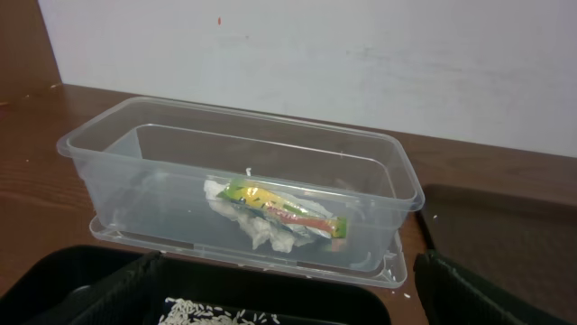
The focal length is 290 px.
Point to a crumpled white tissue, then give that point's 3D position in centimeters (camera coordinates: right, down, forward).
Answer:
[261,232], at (-2.8, 6.8, 28.6)

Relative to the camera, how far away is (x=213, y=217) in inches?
11.01

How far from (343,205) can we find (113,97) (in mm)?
573

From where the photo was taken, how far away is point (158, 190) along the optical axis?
268 millimetres

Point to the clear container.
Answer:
(99, 154)

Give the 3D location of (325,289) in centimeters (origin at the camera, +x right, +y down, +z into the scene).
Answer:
(2.8, 10.3, 23.8)

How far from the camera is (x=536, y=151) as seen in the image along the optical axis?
610 mm

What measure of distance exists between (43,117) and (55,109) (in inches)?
1.40

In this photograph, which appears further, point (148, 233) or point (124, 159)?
point (148, 233)

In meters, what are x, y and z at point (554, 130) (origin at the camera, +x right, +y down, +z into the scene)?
(0.531, -0.066, 0.584)

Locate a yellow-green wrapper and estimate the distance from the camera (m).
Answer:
(280, 207), 0.284 m

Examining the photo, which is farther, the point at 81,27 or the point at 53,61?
the point at 53,61

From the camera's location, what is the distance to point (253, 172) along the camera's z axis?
0.400 m

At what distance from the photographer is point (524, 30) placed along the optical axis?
50.1 cm

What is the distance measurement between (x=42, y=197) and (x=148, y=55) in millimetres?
356

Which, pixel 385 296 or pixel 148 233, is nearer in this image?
pixel 385 296

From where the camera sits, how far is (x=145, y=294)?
8.2 cm

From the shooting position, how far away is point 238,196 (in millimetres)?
259

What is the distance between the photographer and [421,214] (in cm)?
38.6

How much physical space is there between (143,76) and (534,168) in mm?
791
